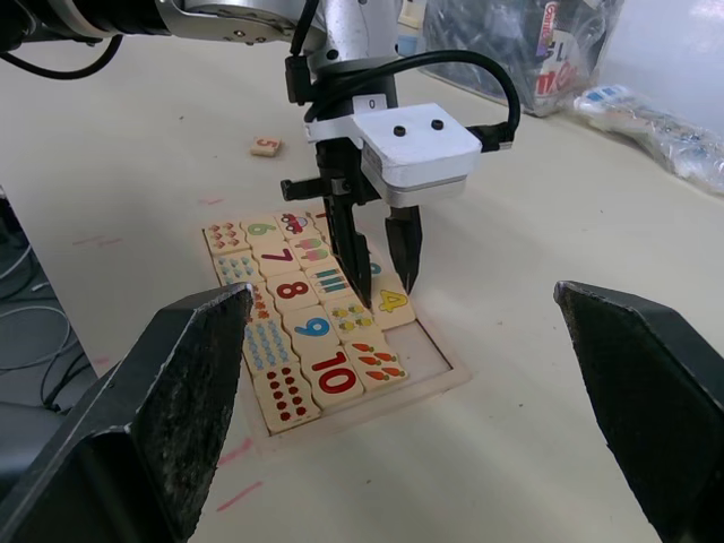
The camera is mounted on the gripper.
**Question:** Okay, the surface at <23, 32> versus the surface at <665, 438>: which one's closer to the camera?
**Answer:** surface at <665, 438>

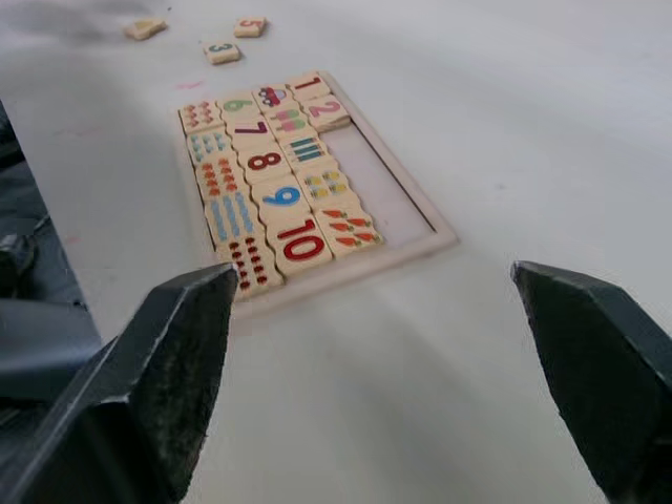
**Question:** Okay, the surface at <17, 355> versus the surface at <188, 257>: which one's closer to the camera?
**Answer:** surface at <188, 257>

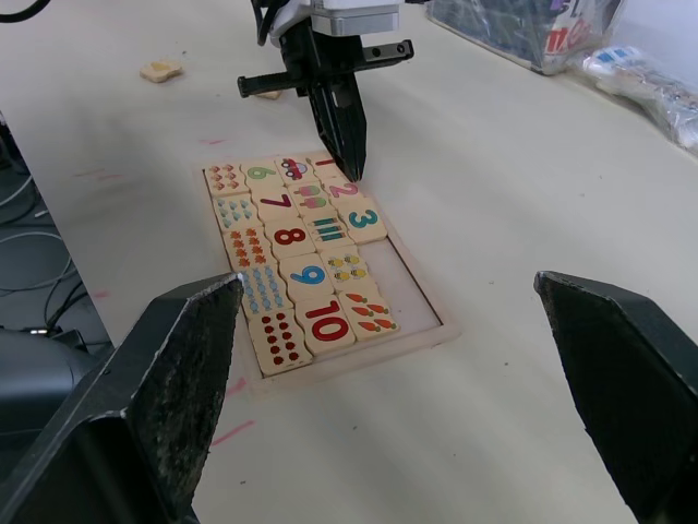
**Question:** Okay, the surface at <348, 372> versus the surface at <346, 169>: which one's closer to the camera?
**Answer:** surface at <348, 372>

